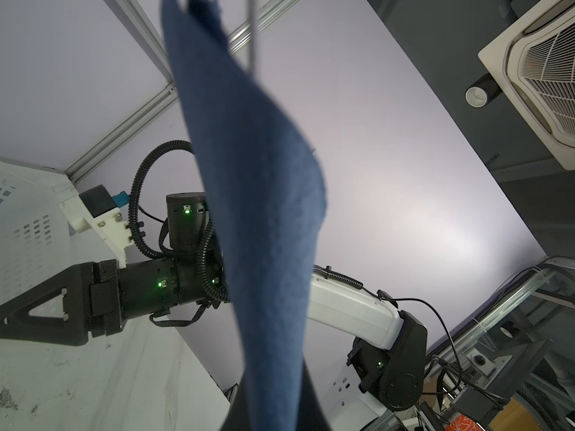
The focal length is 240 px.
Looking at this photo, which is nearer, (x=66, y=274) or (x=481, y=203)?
(x=66, y=274)

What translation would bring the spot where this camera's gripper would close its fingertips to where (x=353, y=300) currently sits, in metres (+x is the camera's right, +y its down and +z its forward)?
(0.088, 0.052, 0.221)

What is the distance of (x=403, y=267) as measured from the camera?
0.71 meters

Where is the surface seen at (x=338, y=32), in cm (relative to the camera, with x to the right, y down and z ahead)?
(14.3, -48.6, 69.0)

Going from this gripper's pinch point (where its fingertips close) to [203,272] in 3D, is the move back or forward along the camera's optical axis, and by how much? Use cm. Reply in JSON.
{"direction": "forward", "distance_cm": 18.2}

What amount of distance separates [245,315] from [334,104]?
2.359 ft

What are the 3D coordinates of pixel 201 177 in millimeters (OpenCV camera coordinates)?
(-27, -11, 75)

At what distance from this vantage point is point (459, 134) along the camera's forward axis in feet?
2.33

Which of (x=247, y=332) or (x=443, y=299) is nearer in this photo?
(x=247, y=332)

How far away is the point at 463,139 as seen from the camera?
0.71 metres

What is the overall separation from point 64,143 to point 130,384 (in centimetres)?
53.2

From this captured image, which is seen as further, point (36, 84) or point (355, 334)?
point (36, 84)

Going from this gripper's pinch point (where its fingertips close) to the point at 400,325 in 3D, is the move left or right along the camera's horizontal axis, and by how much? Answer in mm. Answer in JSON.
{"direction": "right", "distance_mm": 154}

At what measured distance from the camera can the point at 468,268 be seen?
72.1 cm

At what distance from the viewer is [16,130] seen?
0.46 meters

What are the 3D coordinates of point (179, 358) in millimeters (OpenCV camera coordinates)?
(-254, 314, 564)

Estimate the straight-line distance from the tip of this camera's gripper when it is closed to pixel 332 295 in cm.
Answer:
22.8

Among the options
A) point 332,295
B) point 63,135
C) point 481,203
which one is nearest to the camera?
point 332,295

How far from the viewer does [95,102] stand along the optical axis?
21.12 inches

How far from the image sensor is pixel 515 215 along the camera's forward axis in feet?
2.37

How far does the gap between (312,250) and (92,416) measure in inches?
18.40

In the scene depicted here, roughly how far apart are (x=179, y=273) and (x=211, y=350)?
52.2 centimetres

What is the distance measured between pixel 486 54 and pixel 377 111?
162.7 cm

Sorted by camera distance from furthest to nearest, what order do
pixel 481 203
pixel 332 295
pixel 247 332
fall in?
1. pixel 481 203
2. pixel 332 295
3. pixel 247 332

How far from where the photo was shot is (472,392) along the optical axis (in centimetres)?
56.0

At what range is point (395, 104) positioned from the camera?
2.300ft

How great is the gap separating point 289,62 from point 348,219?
0.45m
